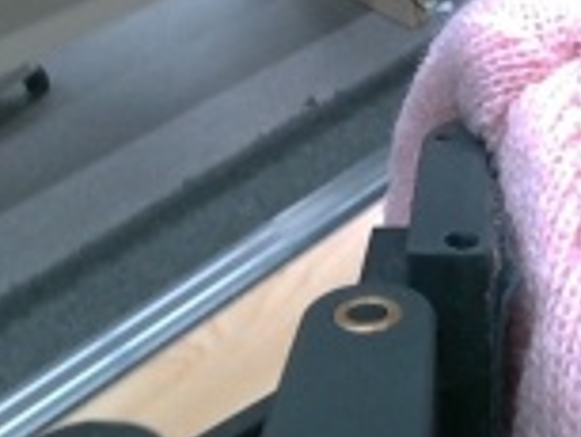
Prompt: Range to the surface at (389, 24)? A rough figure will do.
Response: 6 ft

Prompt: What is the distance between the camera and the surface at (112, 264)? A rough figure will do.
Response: 5 ft

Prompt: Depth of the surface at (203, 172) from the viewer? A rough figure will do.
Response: 5 ft

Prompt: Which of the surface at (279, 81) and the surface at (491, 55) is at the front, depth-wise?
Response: the surface at (491, 55)

